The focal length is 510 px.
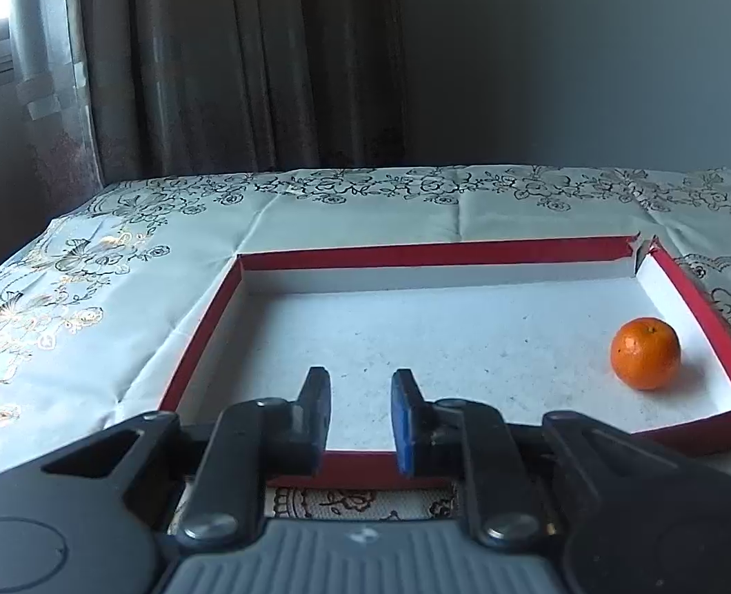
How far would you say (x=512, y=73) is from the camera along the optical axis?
108.6 cm

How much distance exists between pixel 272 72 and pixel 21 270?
0.610 meters

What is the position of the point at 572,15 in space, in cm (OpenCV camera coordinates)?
(46.1, -61.0, 94.2)

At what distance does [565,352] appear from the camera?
307 millimetres

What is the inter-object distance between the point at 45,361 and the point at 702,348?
1.481 ft

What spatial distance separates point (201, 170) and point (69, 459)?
30.98 inches

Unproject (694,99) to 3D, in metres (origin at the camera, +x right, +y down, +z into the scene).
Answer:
(0.718, -0.411, 0.886)

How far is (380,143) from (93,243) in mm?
938

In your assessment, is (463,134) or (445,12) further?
(463,134)

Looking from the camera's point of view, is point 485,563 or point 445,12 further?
point 445,12

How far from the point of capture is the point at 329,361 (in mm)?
316

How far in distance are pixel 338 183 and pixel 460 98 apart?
2.466ft

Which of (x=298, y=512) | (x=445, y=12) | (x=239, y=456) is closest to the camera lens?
(x=239, y=456)

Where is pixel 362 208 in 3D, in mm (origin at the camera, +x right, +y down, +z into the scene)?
(-3, -90, 519)

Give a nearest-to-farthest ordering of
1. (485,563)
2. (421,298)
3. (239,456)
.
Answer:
(485,563)
(239,456)
(421,298)

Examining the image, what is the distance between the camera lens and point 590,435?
8.7 cm

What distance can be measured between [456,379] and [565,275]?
5.43 inches

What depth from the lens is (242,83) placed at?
832mm

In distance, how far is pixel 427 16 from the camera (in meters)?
1.124

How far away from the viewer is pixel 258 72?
853mm

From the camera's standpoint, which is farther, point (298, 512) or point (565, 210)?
point (565, 210)

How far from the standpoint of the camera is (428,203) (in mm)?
517

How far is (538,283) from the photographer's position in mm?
371
